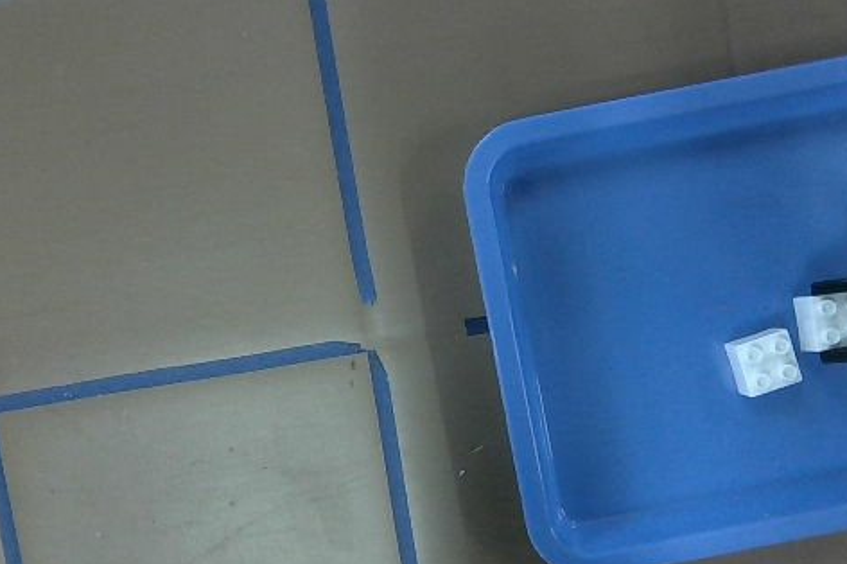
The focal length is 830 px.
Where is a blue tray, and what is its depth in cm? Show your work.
Position in the image: (650, 229)
Edge pixels: (725, 81), (810, 533)
Apparent size = √((810 - 725)² + (533 - 81)²) = 460 px
Actual size ≈ 26.6 cm
Depth = focal length · actual size / apparent size = 830 · 26.6 / 460 = 48.0 cm
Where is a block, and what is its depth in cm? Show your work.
Position in the image: (761, 358)
Edge pixels: (733, 371), (793, 353)
Apparent size = √((793 - 733)² + (371 - 353)²) = 63 px
Actual size ≈ 3.6 cm
Depth = focal length · actual size / apparent size = 830 · 3.6 / 63 = 47.4 cm
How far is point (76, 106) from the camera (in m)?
0.496
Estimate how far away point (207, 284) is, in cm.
50.4
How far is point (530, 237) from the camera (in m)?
0.502
